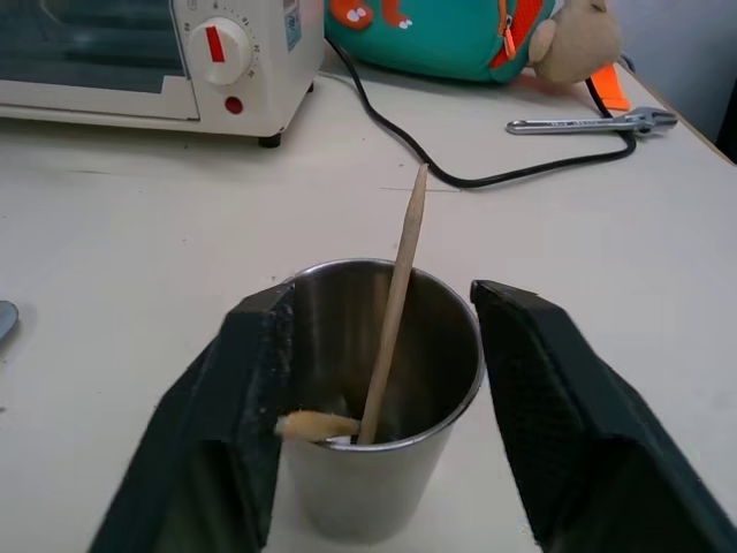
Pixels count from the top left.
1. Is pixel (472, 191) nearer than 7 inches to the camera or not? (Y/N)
N.
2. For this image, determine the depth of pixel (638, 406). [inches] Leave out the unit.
2.4
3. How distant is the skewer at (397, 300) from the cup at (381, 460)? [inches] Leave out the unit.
1.7
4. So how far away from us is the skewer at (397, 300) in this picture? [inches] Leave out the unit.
5.0
